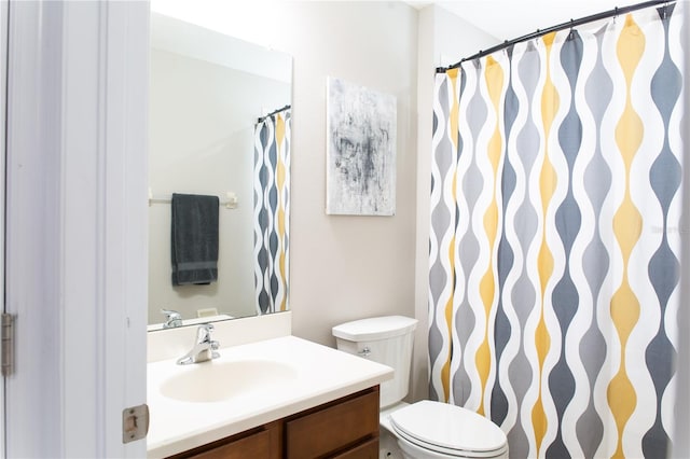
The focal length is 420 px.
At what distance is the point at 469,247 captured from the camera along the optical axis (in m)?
2.01

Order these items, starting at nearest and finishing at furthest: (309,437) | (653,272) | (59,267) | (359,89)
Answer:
(59,267)
(309,437)
(653,272)
(359,89)

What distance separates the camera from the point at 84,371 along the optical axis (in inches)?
22.6

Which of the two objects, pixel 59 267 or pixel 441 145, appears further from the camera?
pixel 441 145

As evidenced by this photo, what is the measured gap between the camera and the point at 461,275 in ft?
6.68

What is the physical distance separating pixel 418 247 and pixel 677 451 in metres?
1.95

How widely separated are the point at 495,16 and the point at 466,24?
0.16 meters

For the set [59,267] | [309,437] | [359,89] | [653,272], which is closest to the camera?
[59,267]

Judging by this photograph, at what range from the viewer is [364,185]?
6.64ft

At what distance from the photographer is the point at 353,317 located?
2006 millimetres

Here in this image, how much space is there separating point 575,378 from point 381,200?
1122 mm

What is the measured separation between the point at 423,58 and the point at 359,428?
186 cm

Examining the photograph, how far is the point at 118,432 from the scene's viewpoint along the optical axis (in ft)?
1.99

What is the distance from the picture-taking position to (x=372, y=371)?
1.34 m

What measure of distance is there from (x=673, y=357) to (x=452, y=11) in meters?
1.92

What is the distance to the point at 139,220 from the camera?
0.62 m

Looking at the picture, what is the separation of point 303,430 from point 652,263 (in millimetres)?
1313

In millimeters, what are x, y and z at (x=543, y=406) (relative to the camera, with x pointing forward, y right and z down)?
(1747, 825, 735)

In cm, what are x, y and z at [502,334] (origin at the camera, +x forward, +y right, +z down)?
(188, 71, 47)

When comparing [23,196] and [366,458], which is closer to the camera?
[23,196]

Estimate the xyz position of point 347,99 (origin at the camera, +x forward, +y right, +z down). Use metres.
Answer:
(1.94, 0.01, -0.60)

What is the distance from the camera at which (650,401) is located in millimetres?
1484
